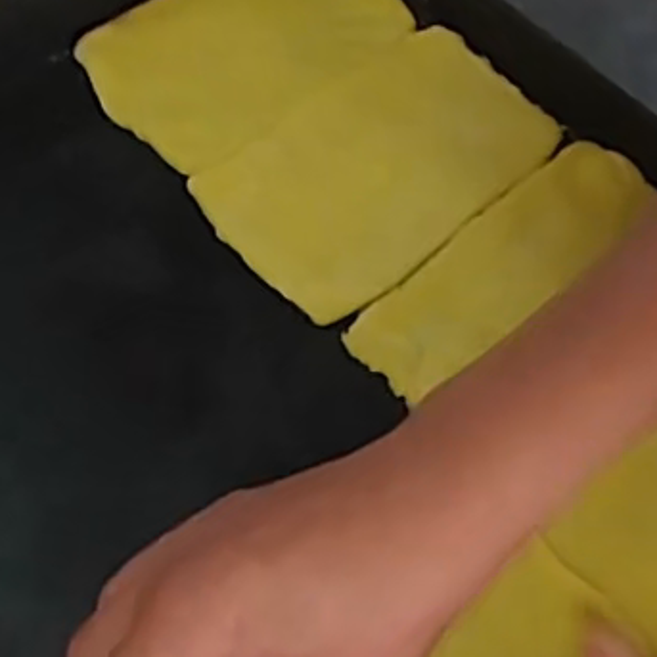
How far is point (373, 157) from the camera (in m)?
0.479
